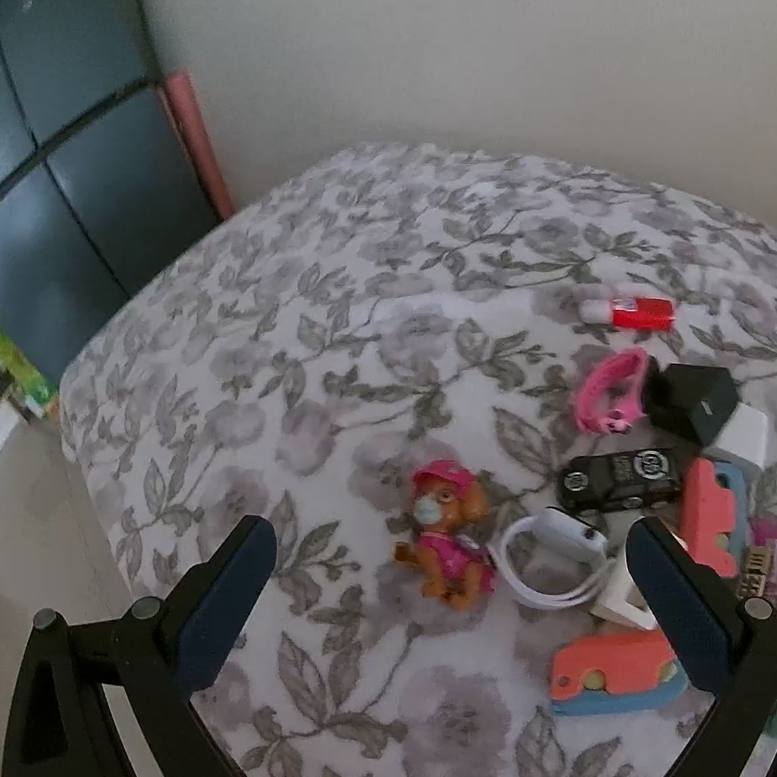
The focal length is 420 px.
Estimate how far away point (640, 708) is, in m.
0.142
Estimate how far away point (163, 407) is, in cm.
33.4
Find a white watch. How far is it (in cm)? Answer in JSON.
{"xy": [560, 533], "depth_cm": 19.0}
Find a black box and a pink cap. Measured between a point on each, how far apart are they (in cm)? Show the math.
Black box: pixel (688, 401), depth ≈ 20.3 cm
Pink cap: pixel (444, 468), depth ≈ 21.8 cm
Offset in the image plane ≈ 14.0 cm
Depth offset = 21.8 - 20.3 = 1.5 cm
Straight-line distance = sqrt(offset in the image plane^2 + depth offset^2) = sqrt(14.0^2 + 1.5^2) = 14.1 cm
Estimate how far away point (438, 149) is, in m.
0.586
